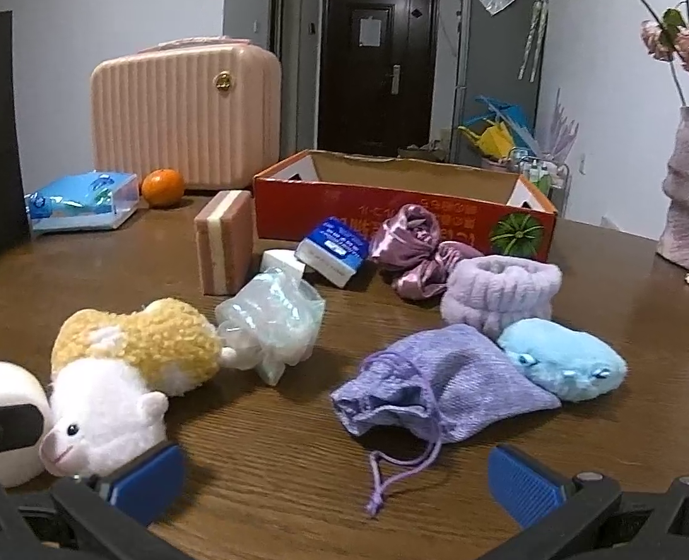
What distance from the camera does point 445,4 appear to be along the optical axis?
13.498 ft

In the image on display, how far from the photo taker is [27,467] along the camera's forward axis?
18.5 cm

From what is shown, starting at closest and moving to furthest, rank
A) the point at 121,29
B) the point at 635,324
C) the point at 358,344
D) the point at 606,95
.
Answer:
the point at 358,344 < the point at 635,324 < the point at 606,95 < the point at 121,29

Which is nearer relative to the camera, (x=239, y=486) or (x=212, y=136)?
(x=239, y=486)

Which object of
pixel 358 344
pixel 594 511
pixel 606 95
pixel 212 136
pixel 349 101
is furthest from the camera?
pixel 349 101

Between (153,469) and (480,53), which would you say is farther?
(480,53)

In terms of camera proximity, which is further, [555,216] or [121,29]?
[121,29]

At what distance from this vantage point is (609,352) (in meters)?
0.275

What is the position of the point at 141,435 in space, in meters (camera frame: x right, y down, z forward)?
(-0.089, 0.066, 0.184)

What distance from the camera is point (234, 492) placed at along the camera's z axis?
0.204 m

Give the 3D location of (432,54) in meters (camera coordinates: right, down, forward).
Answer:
(0.895, -2.333, 4.382)

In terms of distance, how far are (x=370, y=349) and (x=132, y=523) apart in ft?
0.886

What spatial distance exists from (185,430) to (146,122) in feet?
1.929

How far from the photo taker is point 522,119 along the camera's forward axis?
252.8 cm

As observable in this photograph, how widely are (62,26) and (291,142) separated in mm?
2269

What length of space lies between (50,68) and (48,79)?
8.7 centimetres

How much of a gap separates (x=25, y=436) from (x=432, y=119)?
496.0 centimetres

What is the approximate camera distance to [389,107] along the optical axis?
4.702 m

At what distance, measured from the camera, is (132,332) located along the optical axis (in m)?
0.236

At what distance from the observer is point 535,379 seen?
27.3 centimetres

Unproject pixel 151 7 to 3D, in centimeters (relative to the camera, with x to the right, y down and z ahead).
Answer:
(-124.9, -184.4, 254.7)

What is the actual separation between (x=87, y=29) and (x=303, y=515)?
3611 millimetres

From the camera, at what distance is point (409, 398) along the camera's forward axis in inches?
9.01
